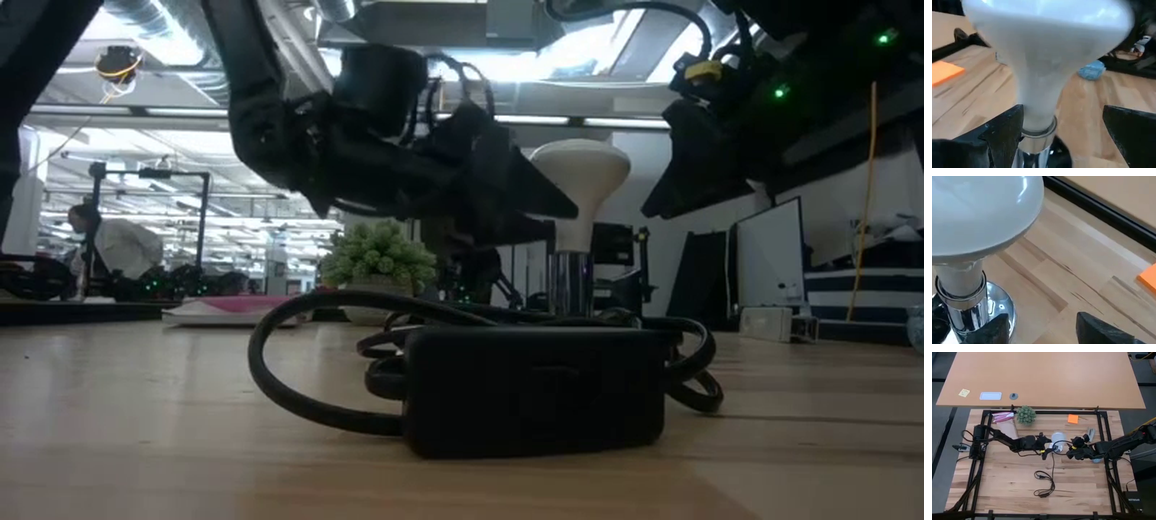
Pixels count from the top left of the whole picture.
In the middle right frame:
| forward distance from fingertips along the gripper's pointing direction to the chrome socket located at (967, 323) | 67 millimetres |
| the chrome socket located at (967, 323) horizontal side vs hand | Left |
